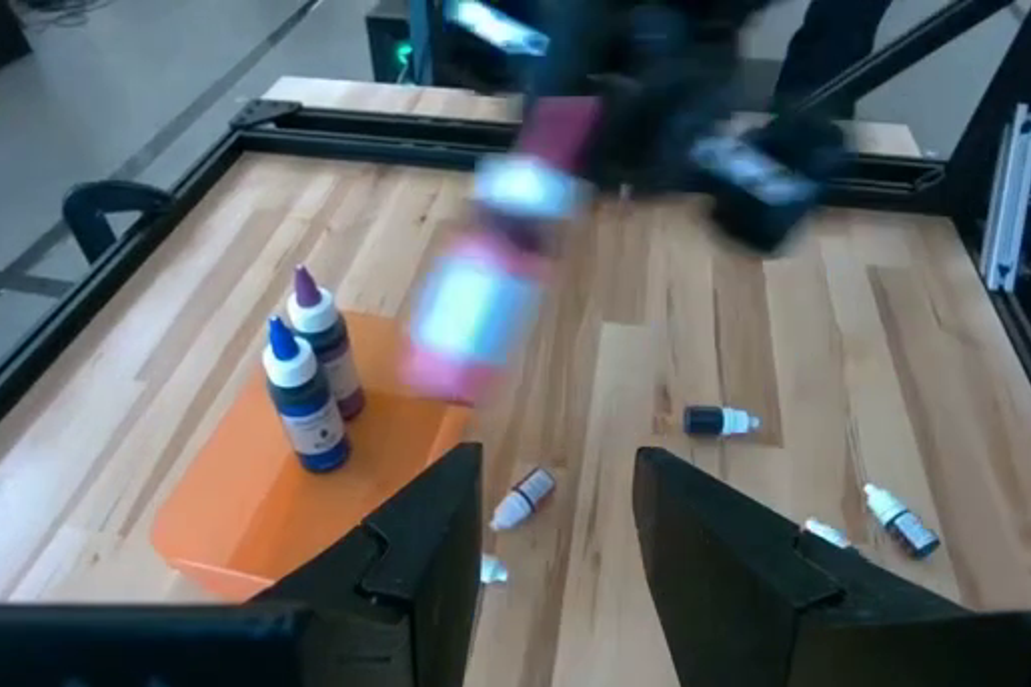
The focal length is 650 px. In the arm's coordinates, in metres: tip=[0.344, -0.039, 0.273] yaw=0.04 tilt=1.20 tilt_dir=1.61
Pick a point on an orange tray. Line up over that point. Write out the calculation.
Orange tray: pixel (255, 513)
Spot straight below the gripper: below the image
Error right in the image ≈ -0.167 m
Error up in the image ≈ 0.174 m
Image right, in the arm's axes = (cos(yaw), sin(yaw)) = (cos(0.04), sin(0.04)) = (0.999, 0.040)
Image up, in the arm's axes = (-sin(yaw), cos(yaw)) = (-0.040, 0.999)
Move = error right * image right + error up * image up = -0.167 * (0.999, 0.040) + 0.174 * (-0.040, 0.999) = (-0.174, 0.167) m
Target = tip + move = (0.344, -0.039) + (-0.174, 0.167) = (0.170, 0.128) m
Length of the move = sqrt((-0.174)^2 + 0.167^2) = 0.241 m
Lined up to begin with (within 0.02 m)? 0.241 >= 0.02, so no
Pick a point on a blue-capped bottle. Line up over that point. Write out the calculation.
Blue-capped bottle: pixel (309, 411)
Spot straight below the gripper: below the image
Error right in the image ≈ -0.127 m
Error up in the image ≈ 0.199 m
Image right, in the arm's axes = (cos(yaw), sin(yaw)) = (cos(0.04), sin(0.04)) = (0.999, 0.040)
Image up, in the arm's axes = (-sin(yaw), cos(yaw)) = (-0.040, 0.999)
Move = error right * image right + error up * image up = -0.127 * (0.999, 0.040) + 0.199 * (-0.040, 0.999) = (-0.135, 0.194) m
Target = tip + move = (0.344, -0.039) + (-0.135, 0.194) = (0.209, 0.155) m
Length of the move = sqrt((-0.135)^2 + 0.194^2) = 0.236 m
Lined up to begin with (within 0.02 m)? 0.236 >= 0.02, so no
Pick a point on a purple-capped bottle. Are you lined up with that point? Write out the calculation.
Purple-capped bottle: pixel (313, 311)
Spot straight below the gripper: below the image
Error right in the image ≈ -0.128 m
Error up in the image ≈ 0.245 m
Image right, in the arm's axes = (cos(yaw), sin(yaw)) = (cos(0.04), sin(0.04)) = (0.999, 0.040)
Image up, in the arm's axes = (-sin(yaw), cos(yaw)) = (-0.040, 0.999)
Move = error right * image right + error up * image up = -0.128 * (0.999, 0.040) + 0.245 * (-0.040, 0.999) = (-0.138, 0.240) m
Target = tip + move = (0.344, -0.039) + (-0.138, 0.240) = (0.206, 0.201) m
Length of the move = sqrt((-0.138)^2 + 0.240^2) = 0.277 m
Lined up (within 0.02 m)? 0.277 >= 0.02, so no
